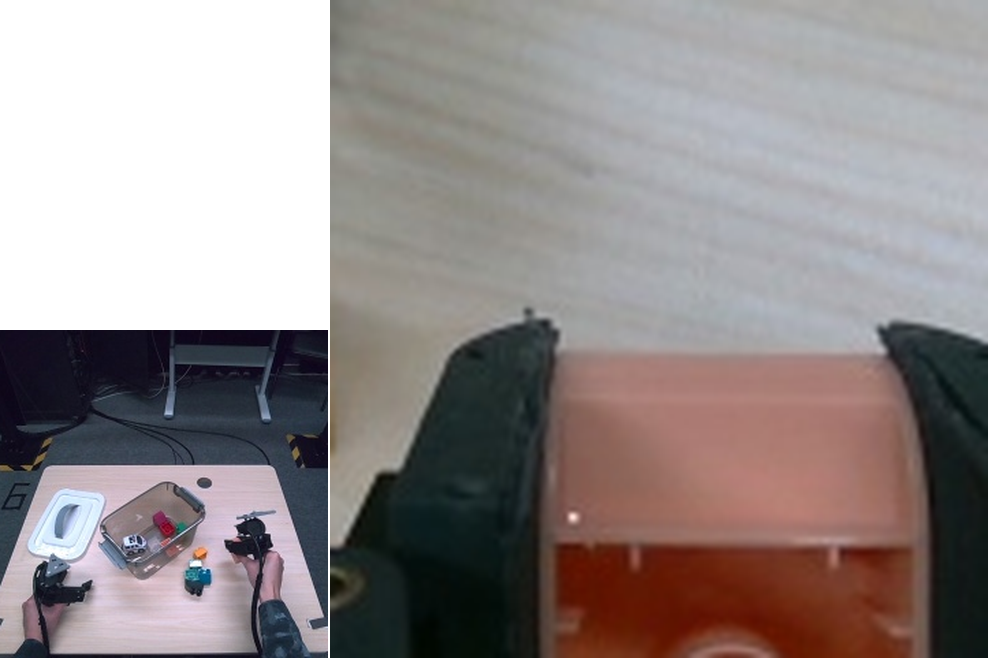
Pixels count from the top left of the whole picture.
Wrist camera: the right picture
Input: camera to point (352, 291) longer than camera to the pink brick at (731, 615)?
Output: yes
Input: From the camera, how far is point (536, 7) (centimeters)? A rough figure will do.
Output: Its depth is about 20 cm.
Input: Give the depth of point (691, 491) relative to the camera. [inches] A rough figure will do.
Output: That's 3 in.
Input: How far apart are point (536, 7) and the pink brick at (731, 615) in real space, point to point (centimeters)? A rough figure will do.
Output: Straight line: 14 cm.
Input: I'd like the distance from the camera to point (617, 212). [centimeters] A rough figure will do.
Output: Approximately 18 cm.
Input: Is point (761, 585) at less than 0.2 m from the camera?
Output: yes
